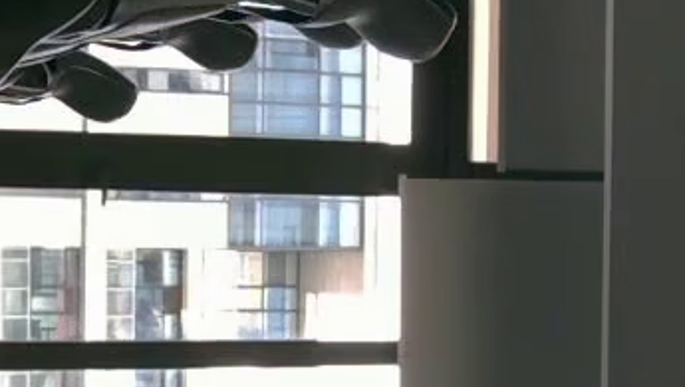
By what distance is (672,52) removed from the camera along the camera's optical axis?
2568 mm

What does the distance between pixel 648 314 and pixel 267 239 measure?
1.083m

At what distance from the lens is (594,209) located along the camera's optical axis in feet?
8.574

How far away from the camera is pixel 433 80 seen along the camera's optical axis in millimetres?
2675

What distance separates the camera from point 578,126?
2664 millimetres

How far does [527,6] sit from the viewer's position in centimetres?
267.5

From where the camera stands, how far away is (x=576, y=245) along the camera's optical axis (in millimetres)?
2582

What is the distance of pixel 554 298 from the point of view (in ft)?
8.320

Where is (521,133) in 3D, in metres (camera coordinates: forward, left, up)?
(2.625, -0.511, 0.167)

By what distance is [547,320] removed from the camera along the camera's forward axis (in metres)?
2.518

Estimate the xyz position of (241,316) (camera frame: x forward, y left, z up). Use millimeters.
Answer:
(2487, 301, -362)

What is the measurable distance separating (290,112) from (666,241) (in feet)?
3.671

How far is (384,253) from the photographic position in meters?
2.614

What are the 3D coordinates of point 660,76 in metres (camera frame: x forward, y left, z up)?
(2.554, -0.871, 0.317)

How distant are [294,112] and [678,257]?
45.49 inches
